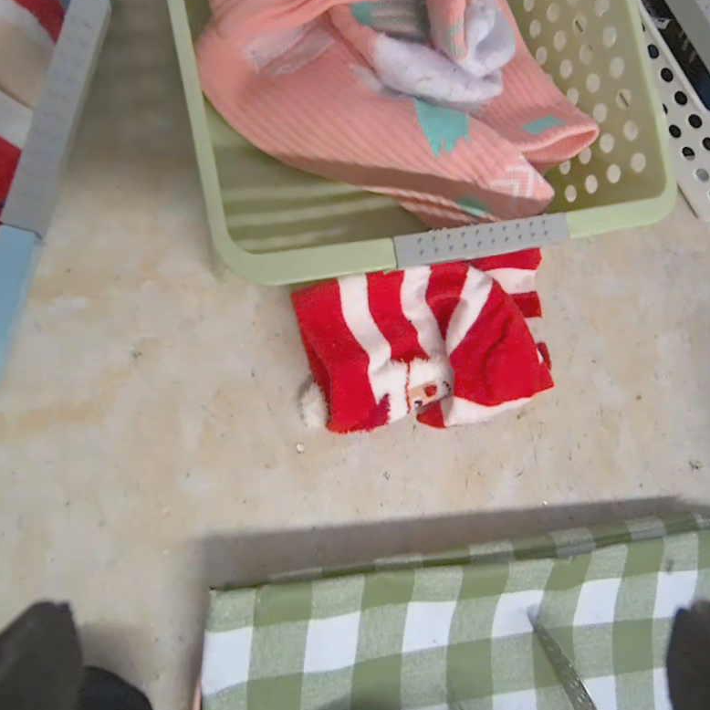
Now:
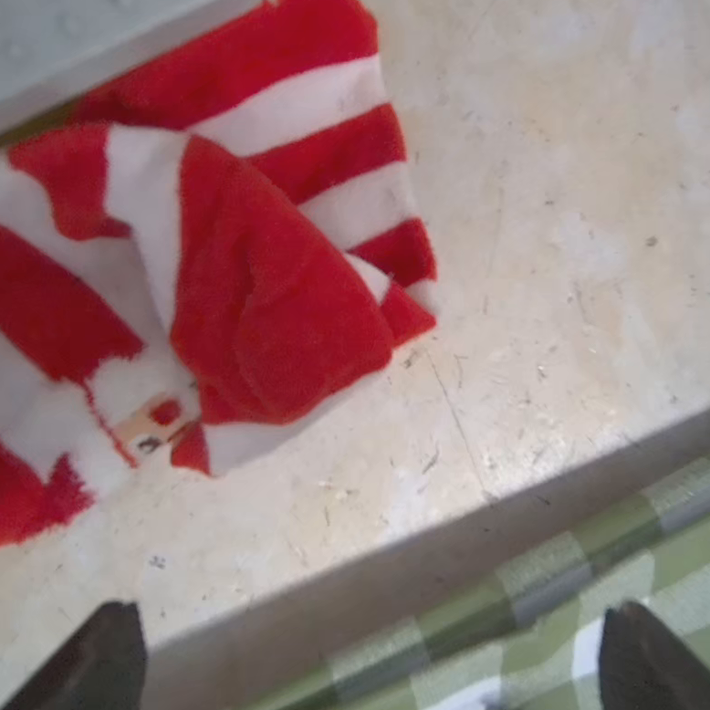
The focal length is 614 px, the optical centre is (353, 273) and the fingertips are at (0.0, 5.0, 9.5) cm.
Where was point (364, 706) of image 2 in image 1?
[485, 569]
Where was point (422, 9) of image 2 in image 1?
[553, 257]
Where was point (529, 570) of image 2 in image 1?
[566, 536]
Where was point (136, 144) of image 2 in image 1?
[477, 275]
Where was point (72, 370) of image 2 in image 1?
[402, 358]
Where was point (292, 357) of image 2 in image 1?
[506, 377]
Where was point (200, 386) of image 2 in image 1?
[452, 381]
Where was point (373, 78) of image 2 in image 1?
[532, 279]
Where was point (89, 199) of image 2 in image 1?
[448, 289]
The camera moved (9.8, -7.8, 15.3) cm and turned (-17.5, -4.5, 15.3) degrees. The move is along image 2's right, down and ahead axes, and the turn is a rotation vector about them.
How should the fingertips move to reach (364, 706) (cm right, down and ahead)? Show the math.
Match in image 1: (485, 569)
Lens distortion: small
Without the rotation = (485, 569) rotated by (17.5, 4.5, -15.3) degrees = (569, 321)
Disparity in y = 321 − 706 = -385 px
Pixels from centre = 321 − 273 = 48 px
Depth = (focal length × move down − pixels from centre × move ahead) ÷ disparity = (614 × (-7.8) − 48 × 15.3) ÷ (-385) = (-4789.2 − 734.4) ÷ (-385) = -5523.6 ÷ (-385) = 14.3 cm
Right of the camera ≈ 0.2 cm
Down from the camera ≈ 9.4 cm
Offset = (right, down, depth) − fingertips = (0.2, 9.4, 14.3) − (0.0, 5.0, 9.5) = (0.2, 4.4, 4.8) cm
Between the fingers? no
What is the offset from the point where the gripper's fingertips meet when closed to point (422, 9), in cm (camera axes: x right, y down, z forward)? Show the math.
Match in image 1: (553, 257)
Lens distortion: small
Without the rotation = (553, 257) rotated by (17.5, 4.5, -15.3) degrees = (585, -6)
Disparity in x = 585 − 422 = 163 px
Pixels from centre = 585 − 353 = 232 px
Depth = (focal length × move right − pixels from centre × move ahead) ÷ disparity = (614 × 9.8 − 232 × 15.3) ÷ 163 = (6017.2 − 3549.6) ÷ 163 = 2467.6 ÷ 163 = 15.1 cm
Right of the camera ≈ 1.7 cm
Down from the camera ≈ -6.1 cm
Offset = (right, down, depth) − fingertips = (1.7, -6.1, 15.1) − (0.0, 5.0, 9.5) = (1.7, -11.1, 5.6) cm
Between the fingers? no
